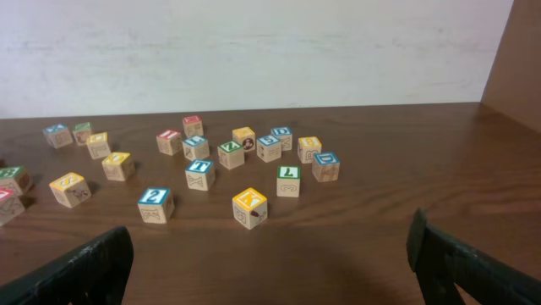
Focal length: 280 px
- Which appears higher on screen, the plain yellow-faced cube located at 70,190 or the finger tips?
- The plain yellow-faced cube located at 70,190.
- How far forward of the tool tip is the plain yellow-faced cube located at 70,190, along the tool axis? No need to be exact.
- 9 in.
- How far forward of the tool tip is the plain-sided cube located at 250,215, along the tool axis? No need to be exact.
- 7 in.
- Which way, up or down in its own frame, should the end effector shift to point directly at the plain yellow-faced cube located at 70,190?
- Down.
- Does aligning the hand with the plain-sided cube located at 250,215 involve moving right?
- No.
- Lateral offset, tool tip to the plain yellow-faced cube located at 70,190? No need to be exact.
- Left by 10 in.
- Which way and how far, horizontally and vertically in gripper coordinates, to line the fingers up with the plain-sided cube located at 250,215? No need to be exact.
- Left by 1 in, down by 5 in.
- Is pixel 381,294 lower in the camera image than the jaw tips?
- Yes.
